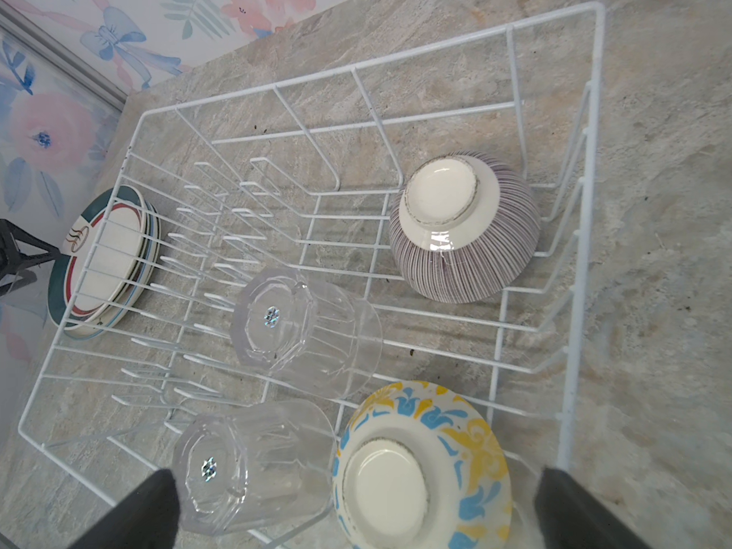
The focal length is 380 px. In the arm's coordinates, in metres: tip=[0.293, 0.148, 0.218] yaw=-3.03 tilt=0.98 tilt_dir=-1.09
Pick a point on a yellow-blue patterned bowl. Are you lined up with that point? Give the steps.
Yellow-blue patterned bowl: pixel (422, 484)
Going straight down, the gripper lands at: (478, 470)
Error right in the image ≈ -0.026 m
Error up in the image ≈ -0.006 m
Image right, in the arm's axes = (cos(yaw), sin(yaw)) = (cos(-3.03), sin(-3.03)) = (-0.994, -0.111)
Image up, in the arm's axes = (-sin(yaw), cos(yaw)) = (0.111, -0.994)
Move = error right · image right + error up · image up = -0.026 · (-0.994, -0.111) + (-0.006) · (0.111, -0.994) = (0.025, 0.009) m
Goal = tip + move = (0.293, 0.148) + (0.025, 0.009) = (0.318, 0.157) m
Distance to move = √(0.025² + 0.009²) = 0.027 m
Lined up (within 0.02 m)? 0.027 ≥ 0.02, so no
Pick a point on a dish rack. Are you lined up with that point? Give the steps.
Dish rack: pixel (264, 198)
Going straight down, the gripper lands at: (478, 470)
Error right in the image ≈ -0.232 m
Error up in the image ≈ 0.279 m
Image right, in the arm's axes = (cos(yaw), sin(yaw)) = (cos(-3.03), sin(-3.03)) = (-0.994, -0.111)
Image up, in the arm's axes = (-sin(yaw), cos(yaw)) = (0.111, -0.994)
Move = error right · image right + error up · image up = -0.232 · (-0.994, -0.111) + 0.279 · (0.111, -0.994) = (0.262, -0.252) m
Goal = tip + move = (0.293, 0.148) + (0.262, -0.252) = (0.555, -0.104) m
Distance to move = √(0.262² + (-0.252)²) = 0.364 m
Lined up (within 0.02 m)? 0.364 ≥ 0.02, so no
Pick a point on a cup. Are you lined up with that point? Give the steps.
Cup: pixel (252, 475)
Going straight down, the gripper lands at: (478, 470)
Error right in the image ≈ -0.125 m
Error up in the image ≈ -0.002 m
Image right, in the arm's axes = (cos(yaw), sin(yaw)) = (cos(-3.03), sin(-3.03)) = (-0.994, -0.111)
Image up, in the arm's axes = (-sin(yaw), cos(yaw)) = (0.111, -0.994)
Move = error right · image right + error up · image up = -0.125 · (-0.994, -0.111) + (-0.002) · (0.111, -0.994) = (0.124, 0.016) m
Goal = tip + move = (0.293, 0.148) + (0.124, 0.016) = (0.417, 0.164) m
Distance to move = √(0.124² + 0.016²) = 0.125 m
Lined up (within 0.02 m)? 0.125 ≥ 0.02, so no
